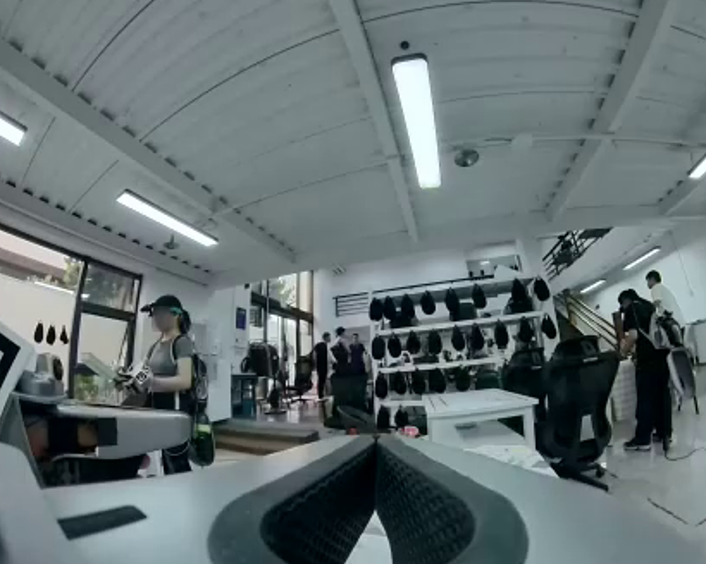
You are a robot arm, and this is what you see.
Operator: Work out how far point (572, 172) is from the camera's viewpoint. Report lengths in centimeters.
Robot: roughly 213.8 centimeters
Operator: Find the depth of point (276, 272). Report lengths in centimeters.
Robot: roughly 425.2 centimeters
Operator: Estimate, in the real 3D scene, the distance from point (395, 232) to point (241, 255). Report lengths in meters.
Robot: roughly 2.425 meters
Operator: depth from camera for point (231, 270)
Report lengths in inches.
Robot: roughly 180.2 inches
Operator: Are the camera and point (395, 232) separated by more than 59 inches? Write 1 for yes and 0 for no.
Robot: 1
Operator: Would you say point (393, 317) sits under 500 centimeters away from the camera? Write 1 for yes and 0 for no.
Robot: 1
